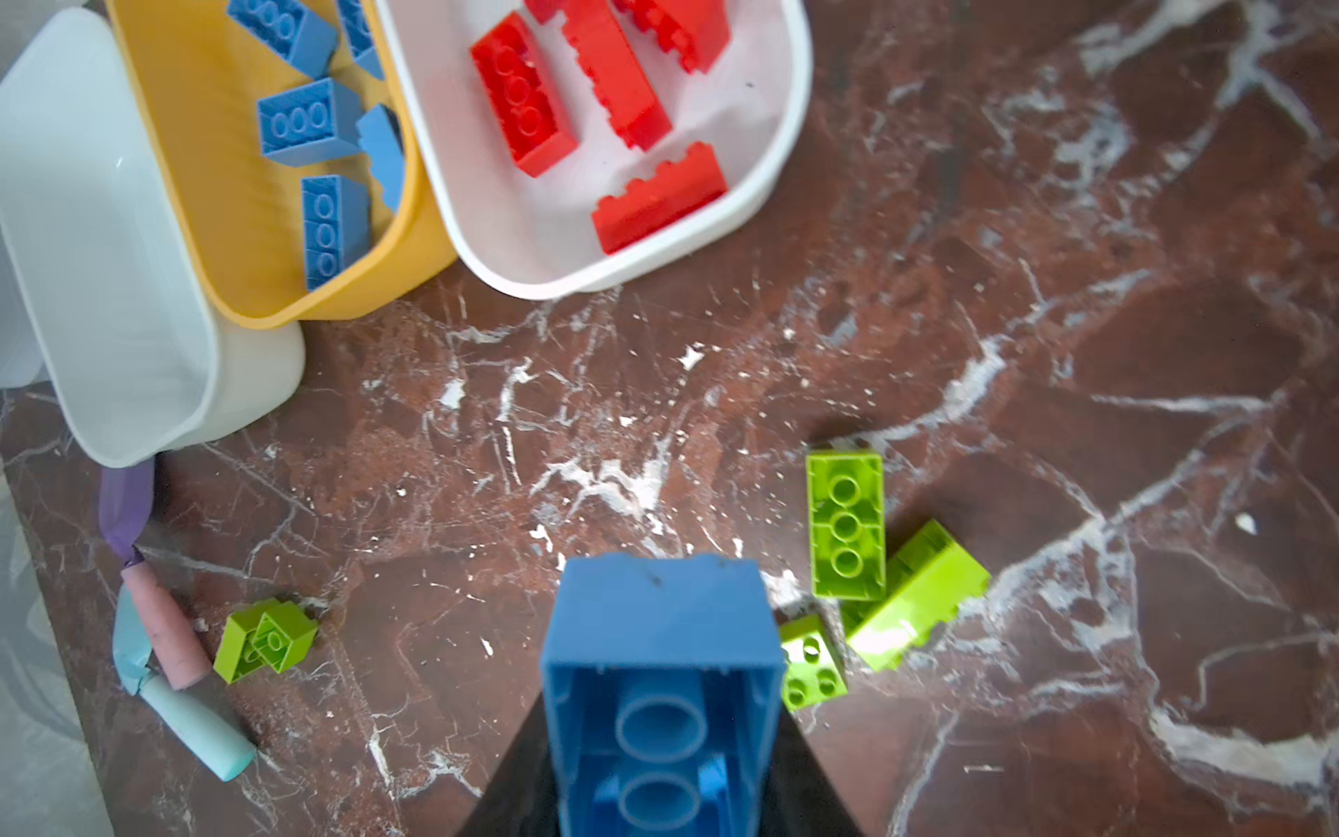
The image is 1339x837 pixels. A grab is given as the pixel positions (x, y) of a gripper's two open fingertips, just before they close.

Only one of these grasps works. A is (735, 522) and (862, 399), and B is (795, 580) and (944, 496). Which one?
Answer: B

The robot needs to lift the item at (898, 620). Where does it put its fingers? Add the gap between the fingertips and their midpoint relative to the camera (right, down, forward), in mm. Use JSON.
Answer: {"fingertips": [[794, 590], [910, 495]], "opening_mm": 72, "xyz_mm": [98, 57, 233]}

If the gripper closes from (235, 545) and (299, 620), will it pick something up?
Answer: No

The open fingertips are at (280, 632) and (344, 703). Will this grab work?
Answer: No

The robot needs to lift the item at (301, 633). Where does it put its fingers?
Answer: [[246, 602], [312, 673]]

